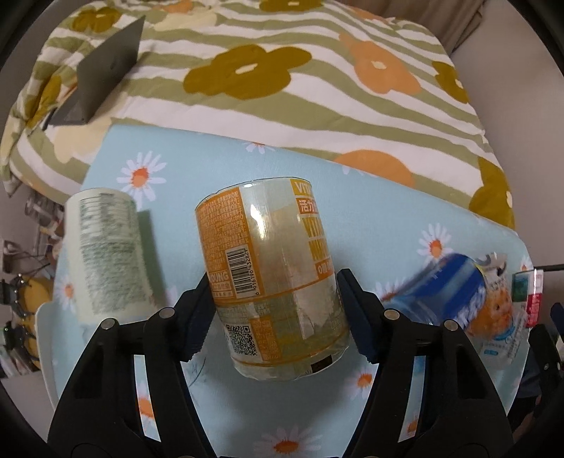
Pixel <447, 291> appears at a camera distance of 109 millimeters.
The picture puts the worktop at <405, 218> at a depth of 178 millimeters.
Comparing the pale cup at <109, 254> with pixel <270, 128>, the object at greater depth is pixel <270, 128>.
In camera coordinates, the blue cup at <447, 292> has a depth of 108 millimeters.
